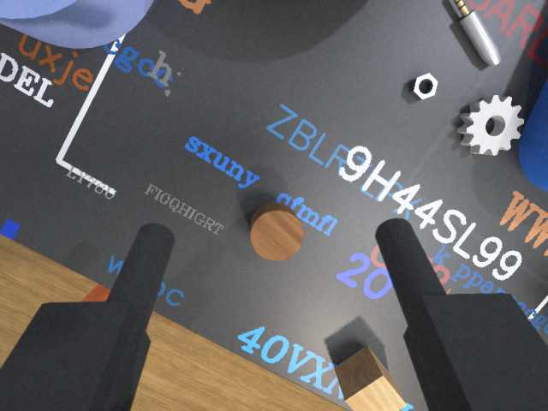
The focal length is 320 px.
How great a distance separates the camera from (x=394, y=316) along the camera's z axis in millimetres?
227

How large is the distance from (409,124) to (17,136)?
23.5 centimetres

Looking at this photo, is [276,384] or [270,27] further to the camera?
[276,384]

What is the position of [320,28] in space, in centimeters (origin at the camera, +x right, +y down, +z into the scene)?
(2.7, -10.2, 18.3)

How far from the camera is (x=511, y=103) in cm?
19.8

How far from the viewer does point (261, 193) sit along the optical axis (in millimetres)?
202

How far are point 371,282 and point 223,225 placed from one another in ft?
0.356

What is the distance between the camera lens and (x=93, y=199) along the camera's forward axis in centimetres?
19.8

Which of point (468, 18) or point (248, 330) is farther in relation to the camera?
point (248, 330)

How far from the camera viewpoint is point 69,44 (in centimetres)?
17.1

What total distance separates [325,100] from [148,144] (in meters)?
0.110

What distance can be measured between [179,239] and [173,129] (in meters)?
0.069

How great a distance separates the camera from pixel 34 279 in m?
1.075

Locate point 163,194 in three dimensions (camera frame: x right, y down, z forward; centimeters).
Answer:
(-6.9, -0.7, 19.9)

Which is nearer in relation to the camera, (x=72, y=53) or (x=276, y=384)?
(x=72, y=53)

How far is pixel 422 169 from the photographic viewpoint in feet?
0.671

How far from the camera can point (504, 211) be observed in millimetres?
214

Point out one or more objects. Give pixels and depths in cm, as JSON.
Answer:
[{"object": "cylinder", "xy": [276, 231], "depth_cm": 18.5}, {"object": "nut", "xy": [430, 85], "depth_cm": 18.9}, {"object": "plug", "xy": [479, 34], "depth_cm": 18.0}, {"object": "gear", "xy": [501, 126], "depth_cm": 19.5}, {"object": "cube", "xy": [368, 384], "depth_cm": 20.4}]
